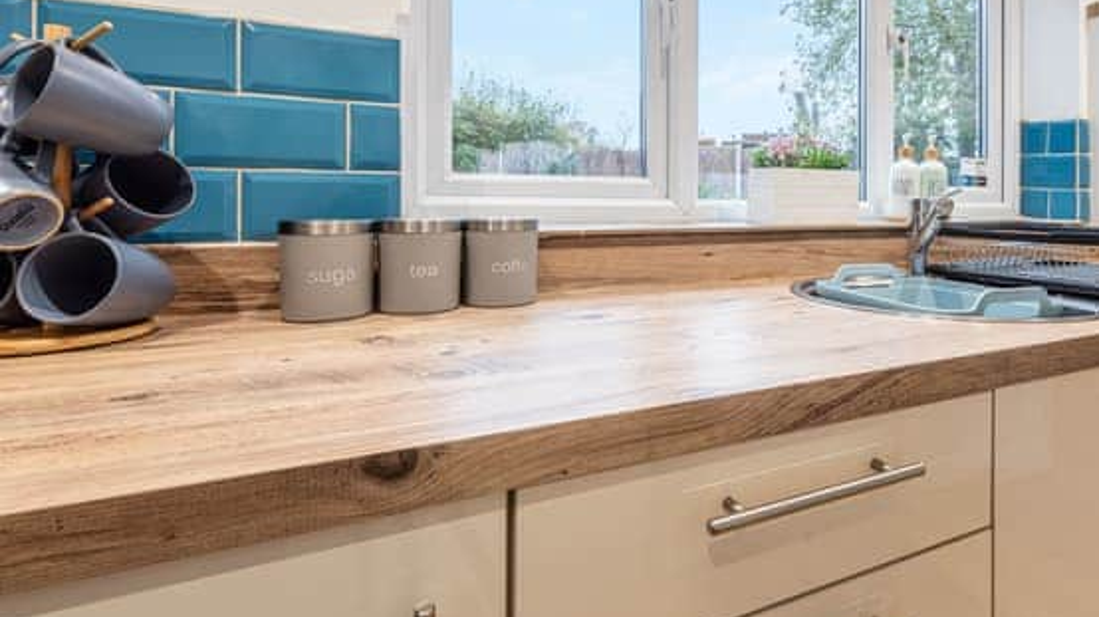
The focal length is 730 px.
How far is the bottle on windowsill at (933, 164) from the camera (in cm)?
191.1
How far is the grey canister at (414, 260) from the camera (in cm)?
102.1
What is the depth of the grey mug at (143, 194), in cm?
91.3
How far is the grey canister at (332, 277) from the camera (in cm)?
95.7
